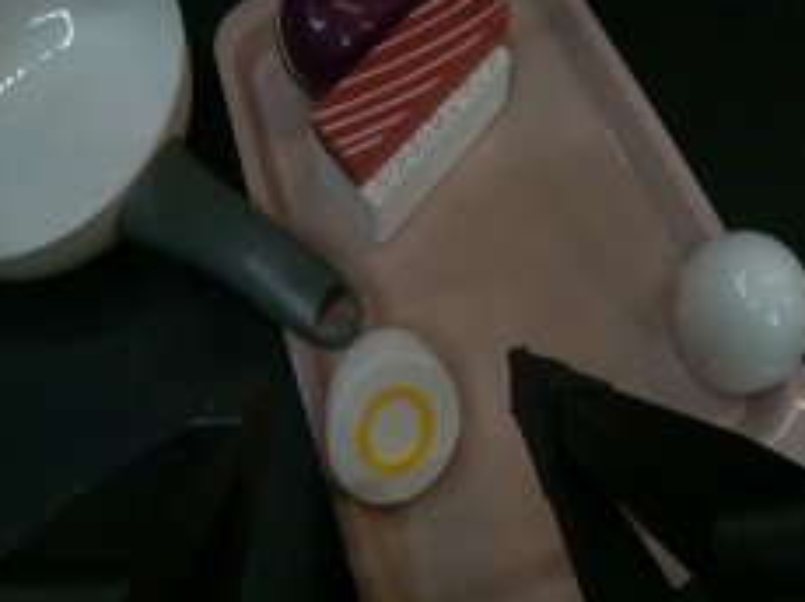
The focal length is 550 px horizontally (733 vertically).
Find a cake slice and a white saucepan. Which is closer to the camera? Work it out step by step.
Cake slice: pixel (407, 68), depth ≈ 19.0 cm
White saucepan: pixel (57, 96), depth ≈ 22.6 cm
Depths: 19.0 < 22.6
Closer: cake slice
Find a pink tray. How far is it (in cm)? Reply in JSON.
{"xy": [600, 218], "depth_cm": 19.8}
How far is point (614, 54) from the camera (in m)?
0.21
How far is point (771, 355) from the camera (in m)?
0.16
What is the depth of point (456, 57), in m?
0.19
